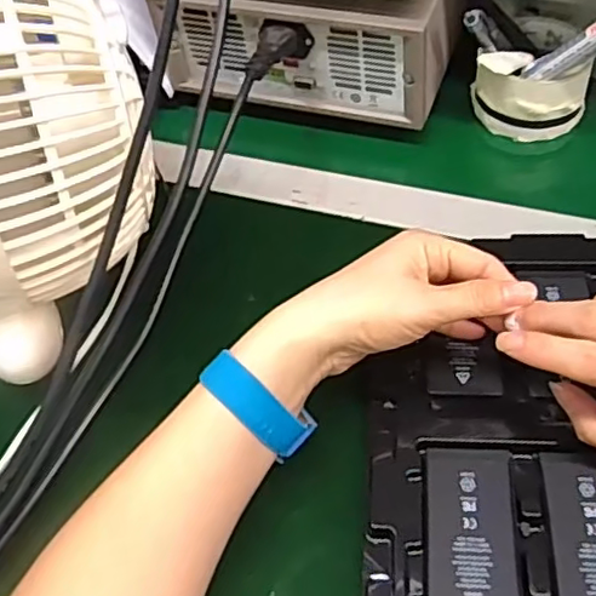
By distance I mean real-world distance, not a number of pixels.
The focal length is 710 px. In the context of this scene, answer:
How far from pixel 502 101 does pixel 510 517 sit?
293mm

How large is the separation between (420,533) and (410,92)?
29.7 cm

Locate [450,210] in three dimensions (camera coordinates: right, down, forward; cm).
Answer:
(10.9, -6.4, 49.5)

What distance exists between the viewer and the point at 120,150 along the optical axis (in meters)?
0.370

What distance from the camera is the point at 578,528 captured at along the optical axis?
0.353 metres

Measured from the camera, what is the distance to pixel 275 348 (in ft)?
1.136

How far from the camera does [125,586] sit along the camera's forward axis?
31.9cm

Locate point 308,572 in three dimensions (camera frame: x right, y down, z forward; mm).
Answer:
(7, 134, 367)

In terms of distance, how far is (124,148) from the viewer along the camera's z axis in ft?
1.213

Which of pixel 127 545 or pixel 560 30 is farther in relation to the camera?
pixel 560 30

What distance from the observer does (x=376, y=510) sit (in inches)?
14.60

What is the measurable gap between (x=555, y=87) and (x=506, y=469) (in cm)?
27.2

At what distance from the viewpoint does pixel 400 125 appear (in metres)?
0.521

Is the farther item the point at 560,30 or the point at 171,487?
the point at 560,30

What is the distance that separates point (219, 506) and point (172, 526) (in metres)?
0.026

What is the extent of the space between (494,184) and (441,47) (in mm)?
127

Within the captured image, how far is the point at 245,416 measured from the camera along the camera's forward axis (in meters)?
0.341

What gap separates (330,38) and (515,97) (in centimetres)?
13.9

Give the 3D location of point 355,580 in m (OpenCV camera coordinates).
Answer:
(0.030, 0.135, 0.358)

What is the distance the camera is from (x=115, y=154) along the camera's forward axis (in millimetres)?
369

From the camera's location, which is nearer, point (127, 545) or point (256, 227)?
point (127, 545)
